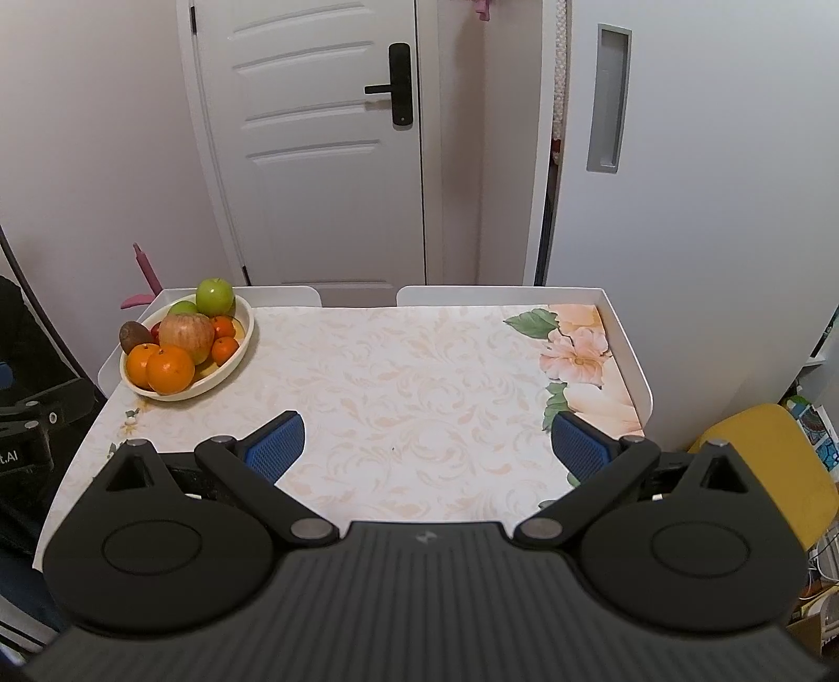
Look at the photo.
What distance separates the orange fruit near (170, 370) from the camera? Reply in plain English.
Somewhere near 0.351 meters.
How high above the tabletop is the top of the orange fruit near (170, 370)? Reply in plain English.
It reaches 0.077 meters.
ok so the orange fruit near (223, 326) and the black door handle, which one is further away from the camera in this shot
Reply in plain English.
The black door handle is farther.
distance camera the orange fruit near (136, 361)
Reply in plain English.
I'd estimate 0.377 meters.
